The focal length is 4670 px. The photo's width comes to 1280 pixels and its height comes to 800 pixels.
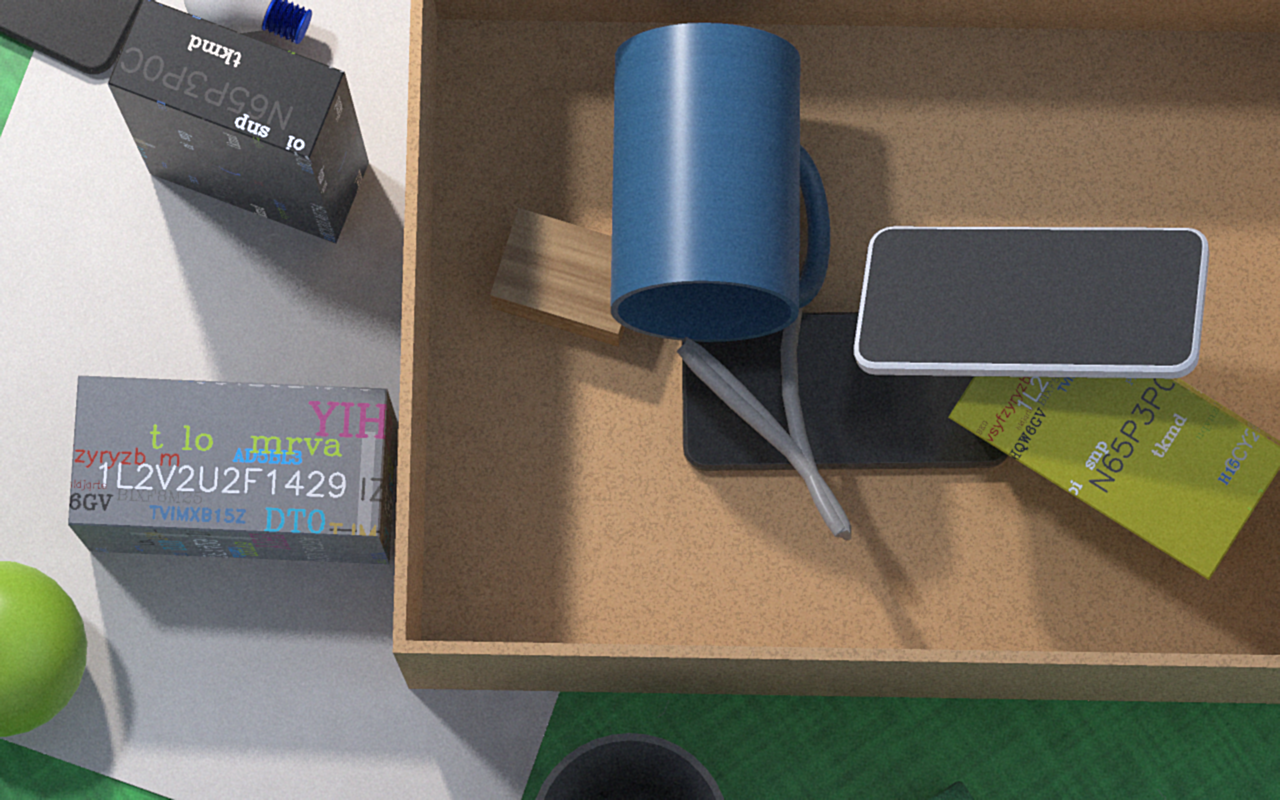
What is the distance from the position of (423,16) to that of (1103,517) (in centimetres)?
36.3

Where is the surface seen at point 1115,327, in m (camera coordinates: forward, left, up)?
(1.900, -0.193, 0.029)

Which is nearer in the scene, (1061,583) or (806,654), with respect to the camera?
(806,654)

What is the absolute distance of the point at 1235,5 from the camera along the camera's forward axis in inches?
78.94

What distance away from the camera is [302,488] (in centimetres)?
193.9

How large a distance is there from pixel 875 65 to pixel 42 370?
0.386m

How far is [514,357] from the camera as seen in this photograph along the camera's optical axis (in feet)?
6.636

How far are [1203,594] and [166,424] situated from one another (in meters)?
0.448

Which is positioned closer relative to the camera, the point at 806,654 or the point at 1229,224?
the point at 806,654

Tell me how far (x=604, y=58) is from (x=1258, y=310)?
0.305 meters

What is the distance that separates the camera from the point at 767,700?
2000 mm

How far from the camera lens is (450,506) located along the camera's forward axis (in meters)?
2.011

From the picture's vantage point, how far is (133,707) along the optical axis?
1.999 m

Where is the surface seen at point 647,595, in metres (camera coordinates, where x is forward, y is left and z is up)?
(2.003, -0.003, -0.084)

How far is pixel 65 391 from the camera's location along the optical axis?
2.024 metres

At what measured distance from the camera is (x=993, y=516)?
2.009 m
